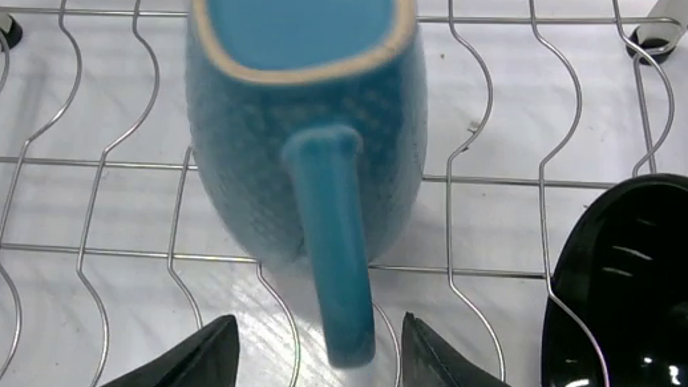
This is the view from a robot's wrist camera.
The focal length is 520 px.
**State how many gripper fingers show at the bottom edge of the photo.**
Two fingers

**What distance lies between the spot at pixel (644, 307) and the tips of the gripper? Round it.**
approx 0.11 meters

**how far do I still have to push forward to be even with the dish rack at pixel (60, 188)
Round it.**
Close to 0.13 meters.

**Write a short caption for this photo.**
A gripper approaches the handle of an upside-down blue mug on a wire rack.

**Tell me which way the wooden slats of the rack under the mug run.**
The rack has no wooden slats; it is made of metal wires.

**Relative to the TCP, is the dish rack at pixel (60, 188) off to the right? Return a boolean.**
false

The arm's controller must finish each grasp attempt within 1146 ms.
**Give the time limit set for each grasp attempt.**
1146 ms

